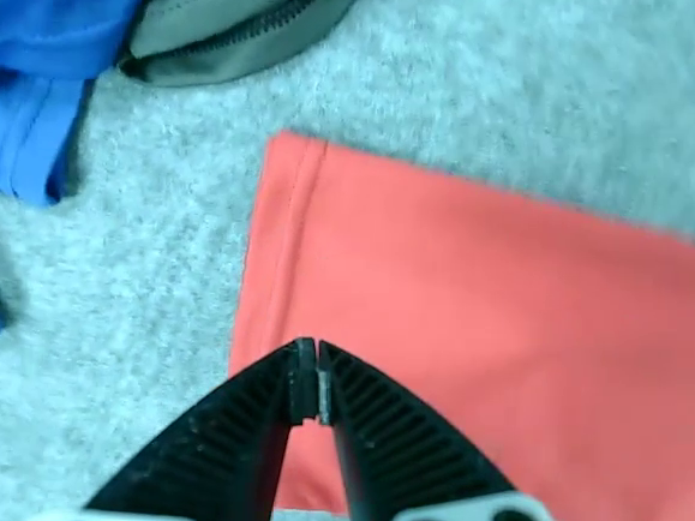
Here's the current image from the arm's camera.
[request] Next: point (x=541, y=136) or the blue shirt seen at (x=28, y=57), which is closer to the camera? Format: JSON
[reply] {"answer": "blue shirt seen at (x=28, y=57)"}
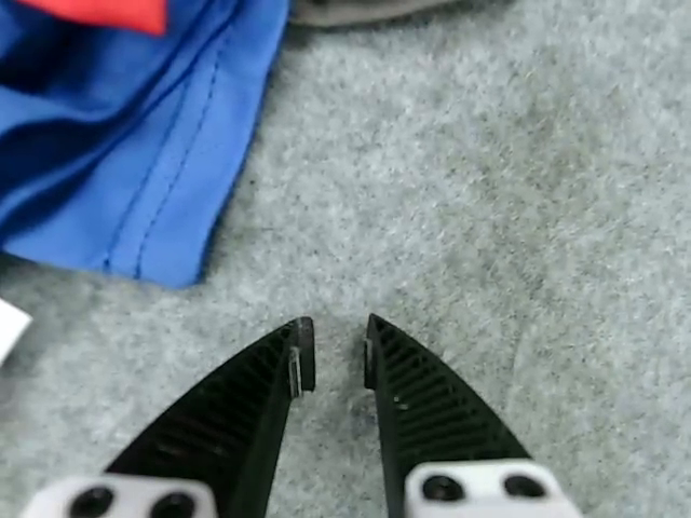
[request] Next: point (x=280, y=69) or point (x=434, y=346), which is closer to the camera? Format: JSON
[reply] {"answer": "point (x=280, y=69)"}
